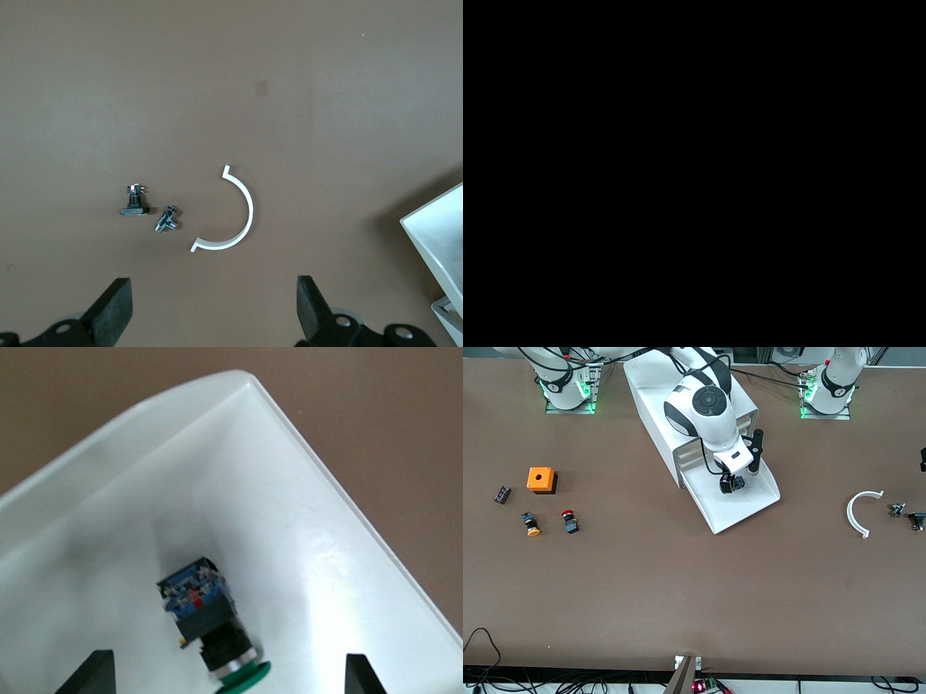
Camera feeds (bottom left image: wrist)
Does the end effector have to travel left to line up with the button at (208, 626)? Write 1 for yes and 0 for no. 1
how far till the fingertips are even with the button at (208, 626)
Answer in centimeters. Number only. 6.2
